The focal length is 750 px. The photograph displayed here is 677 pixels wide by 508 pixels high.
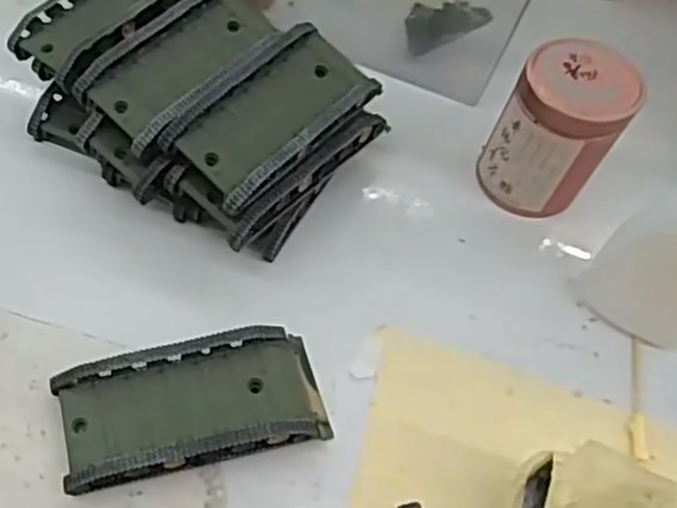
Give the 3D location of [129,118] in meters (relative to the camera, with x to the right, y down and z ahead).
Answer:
(-0.086, -0.056, 0.299)

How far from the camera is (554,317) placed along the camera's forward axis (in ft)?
1.084

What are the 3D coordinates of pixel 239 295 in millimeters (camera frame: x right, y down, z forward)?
(-42, 17, 312)

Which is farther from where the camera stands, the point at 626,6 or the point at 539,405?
the point at 626,6

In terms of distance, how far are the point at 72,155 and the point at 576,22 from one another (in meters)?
0.288

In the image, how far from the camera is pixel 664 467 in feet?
0.984

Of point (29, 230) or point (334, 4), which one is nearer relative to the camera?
point (29, 230)

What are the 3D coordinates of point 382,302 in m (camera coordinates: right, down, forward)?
(0.017, 0.020, 0.322)

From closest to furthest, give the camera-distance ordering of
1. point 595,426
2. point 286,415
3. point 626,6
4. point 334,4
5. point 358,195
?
point 286,415, point 595,426, point 358,195, point 334,4, point 626,6

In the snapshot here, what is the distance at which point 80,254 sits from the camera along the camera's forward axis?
311mm

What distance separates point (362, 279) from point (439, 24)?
0.443 ft

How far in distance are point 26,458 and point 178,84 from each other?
6.44 inches

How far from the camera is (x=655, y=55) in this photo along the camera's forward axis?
435 millimetres

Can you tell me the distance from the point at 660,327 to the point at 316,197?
145 mm

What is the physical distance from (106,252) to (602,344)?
207 millimetres

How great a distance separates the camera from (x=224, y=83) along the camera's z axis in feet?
0.986

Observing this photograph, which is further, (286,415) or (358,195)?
(358,195)

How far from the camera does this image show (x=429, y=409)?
11.74 inches

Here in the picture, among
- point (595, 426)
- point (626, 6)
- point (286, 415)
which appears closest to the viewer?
point (286, 415)

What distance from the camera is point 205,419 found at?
0.875 ft

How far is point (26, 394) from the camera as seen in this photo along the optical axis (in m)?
0.270

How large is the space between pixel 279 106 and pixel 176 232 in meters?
0.070

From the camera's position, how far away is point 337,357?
11.95 inches
